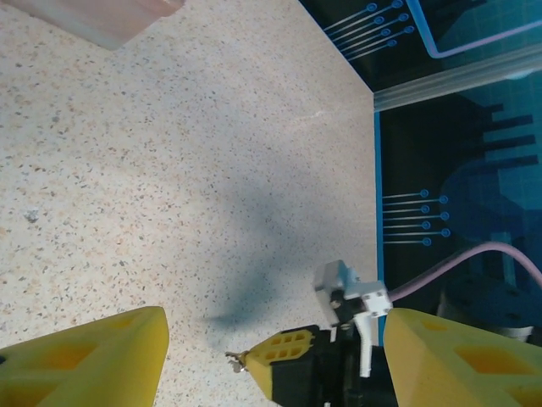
Depth comparison of the key at (233, 363) and the spot at (483, 56): the farther is the spot at (483, 56).
The camera sees the spot at (17, 245) at a depth of 0.21 meters.
The Euclidean distance from the spot at (11, 245) to the key at (233, 363) measures 0.23 meters.
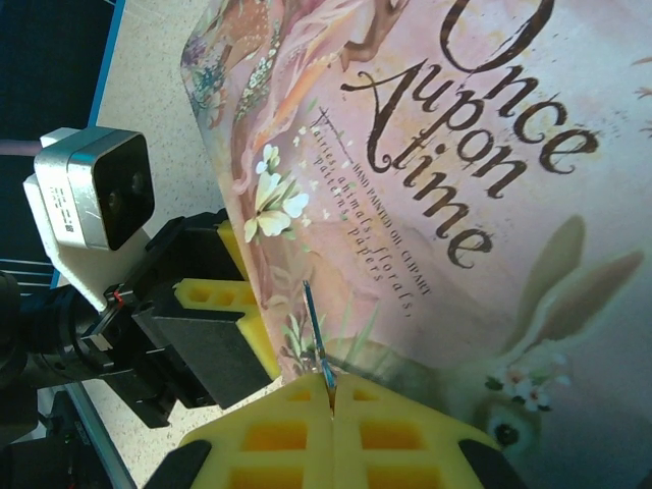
Depth comparison of the spot at (301, 323) and the spot at (532, 320): the farther is the spot at (301, 323).
The camera sees the key at (316, 331) at a depth of 0.12 meters.
The Euclidean distance from the key at (316, 331) to the spot at (625, 252) measures 0.08 meters.
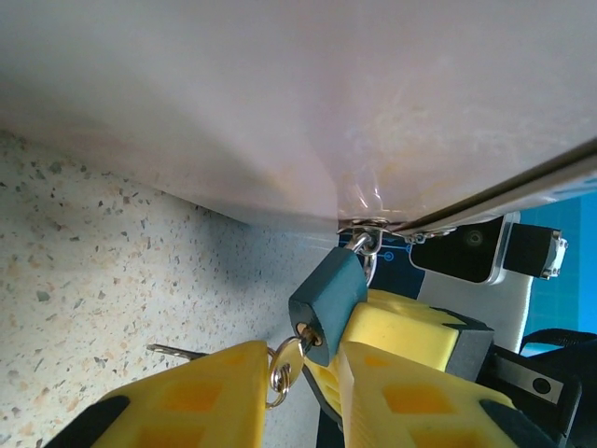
Depth comparison of the spot at (258, 418) and the padlock at (326, 294): the farther is the padlock at (326, 294).
The camera sees the key at (305, 338) at a depth of 0.10 meters.
The Euclidean distance from the spot at (448, 306) to the padlock at (326, 294) measures 0.11 meters.
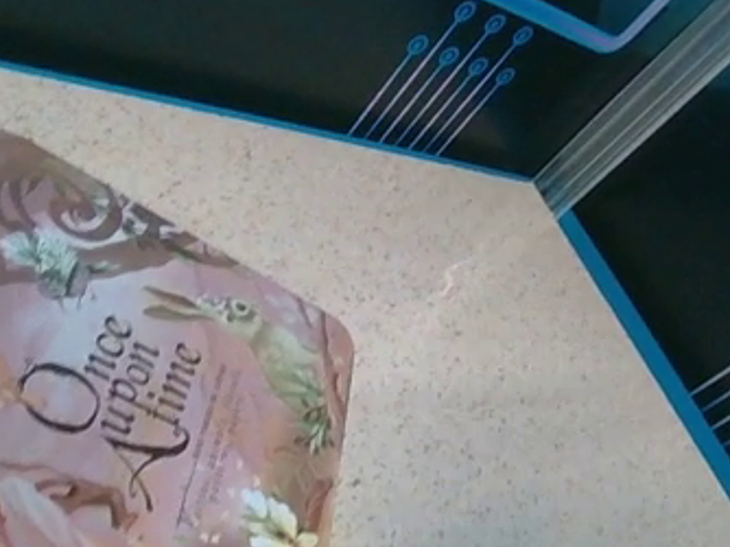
Depth comparison of the spot at (715, 357) and the pink illustrated tin box at (84, 515): the farther is the spot at (715, 357).
The camera sees the spot at (385, 318) at a depth of 0.57 meters.
The Euclidean distance from the spot at (27, 320) to the pink illustrated tin box at (84, 515) measures 0.07 meters.
